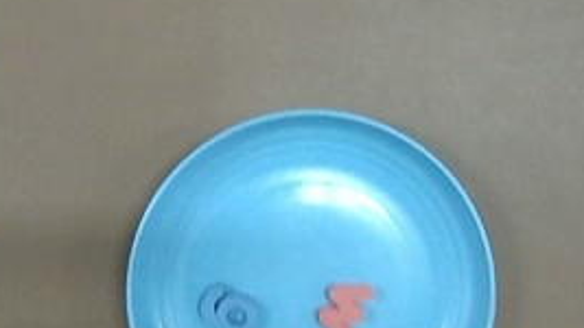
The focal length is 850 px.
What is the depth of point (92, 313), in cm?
47.6
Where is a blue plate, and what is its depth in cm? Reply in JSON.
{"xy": [311, 280], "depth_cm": 46.9}
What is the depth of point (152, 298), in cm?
46.0
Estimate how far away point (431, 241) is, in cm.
46.5
